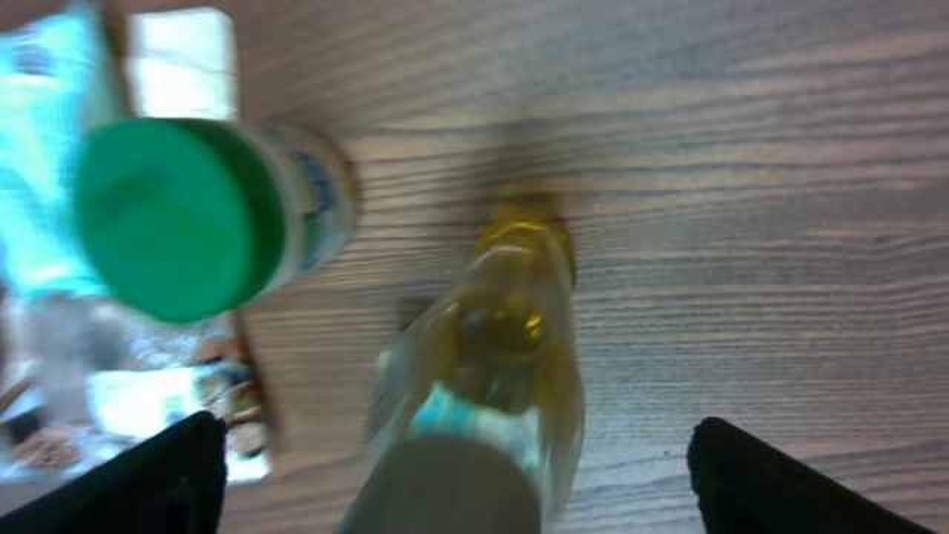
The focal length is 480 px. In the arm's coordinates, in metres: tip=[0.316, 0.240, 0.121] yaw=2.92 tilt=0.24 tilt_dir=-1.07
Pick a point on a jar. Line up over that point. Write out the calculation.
Jar: pixel (215, 200)
Where the gripper would land: (517, 274)
Error right in the picture ~ -0.086 m
Error up in the picture ~ 0.040 m
Picture right, in the arm's axes = (cos(yaw), sin(yaw)) = (cos(2.92), sin(2.92)) = (-0.976, 0.220)
Picture up, in the arm's axes = (-sin(yaw), cos(yaw)) = (-0.220, -0.976)
Move = error right * picture right + error up * picture up = -0.086 * (-0.976, 0.220) + 0.040 * (-0.220, -0.976) = (0.075, -0.058) m
Target = tip + move = (0.316, 0.240) + (0.075, -0.058) = (0.391, 0.182) m
Length of the move = sqrt(0.075**2 + (-0.058)**2) = 0.095 m
Lined up before moving (within 0.02 m)? 0.095 >= 0.02, so no
